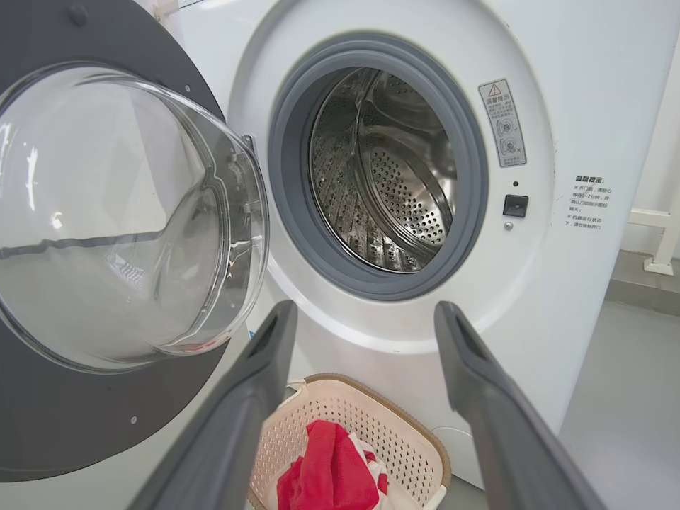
The actual distance between point x=515, y=329 and point x=570, y=280 is close to 0.082 metres.
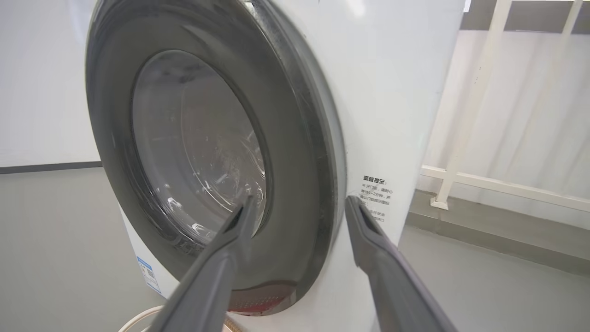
The actual distance between point x=404, y=128 and point x=291, y=155 is close to 0.098 metres.
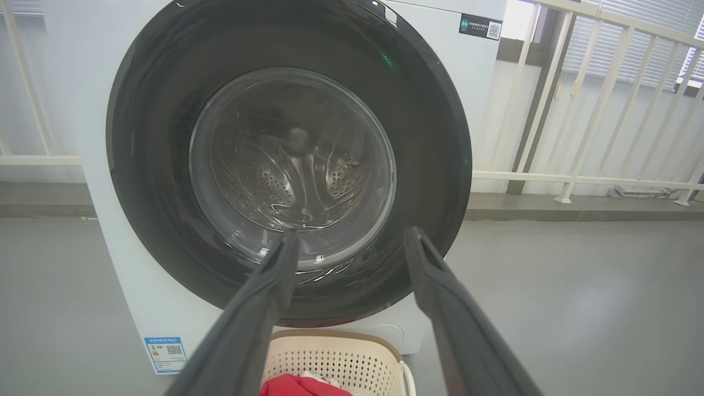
The actual distance between point x=202, y=251 and point x=133, y=378 is close to 0.403 metres.
